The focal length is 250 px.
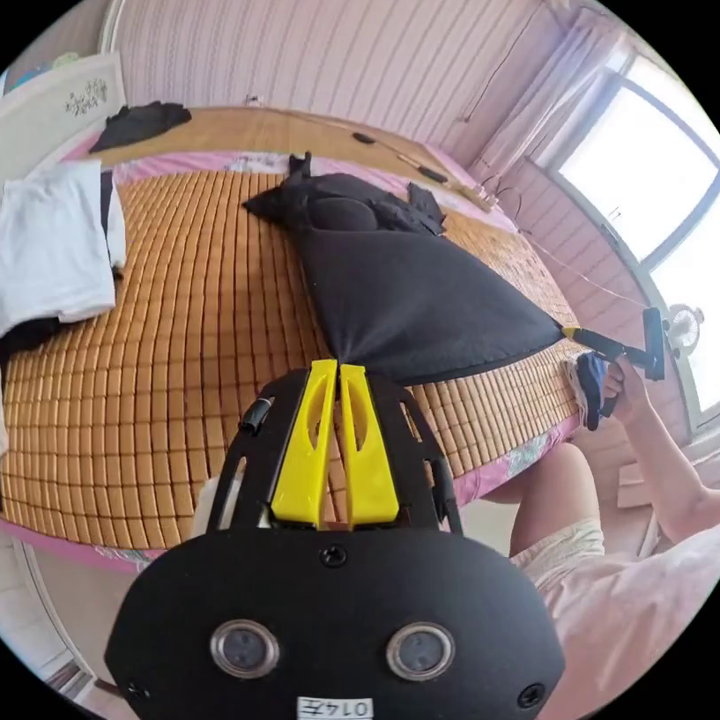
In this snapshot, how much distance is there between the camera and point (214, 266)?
1.114 feet

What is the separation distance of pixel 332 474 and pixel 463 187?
4.227ft

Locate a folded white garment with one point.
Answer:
(49, 256)

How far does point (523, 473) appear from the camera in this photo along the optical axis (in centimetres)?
45.8

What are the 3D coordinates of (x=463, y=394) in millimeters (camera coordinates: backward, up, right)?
(-401, -58, 177)

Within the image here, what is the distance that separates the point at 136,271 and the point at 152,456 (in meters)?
0.293

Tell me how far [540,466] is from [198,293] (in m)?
0.724

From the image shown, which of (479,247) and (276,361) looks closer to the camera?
(276,361)

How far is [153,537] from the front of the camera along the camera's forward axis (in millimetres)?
165

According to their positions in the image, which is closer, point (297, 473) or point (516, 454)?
point (297, 473)

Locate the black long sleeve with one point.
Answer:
(411, 282)

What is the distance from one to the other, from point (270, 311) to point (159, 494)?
0.279 m

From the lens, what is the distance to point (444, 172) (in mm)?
1035

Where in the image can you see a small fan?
(684,326)

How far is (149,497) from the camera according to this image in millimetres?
182

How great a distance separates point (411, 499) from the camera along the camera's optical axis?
0.063 m

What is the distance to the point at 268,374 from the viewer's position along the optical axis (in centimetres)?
29.9

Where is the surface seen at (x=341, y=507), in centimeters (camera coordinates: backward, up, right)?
(-25.0, -16.5, -1.9)

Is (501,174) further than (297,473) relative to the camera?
Yes

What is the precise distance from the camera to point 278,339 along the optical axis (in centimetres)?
32.5
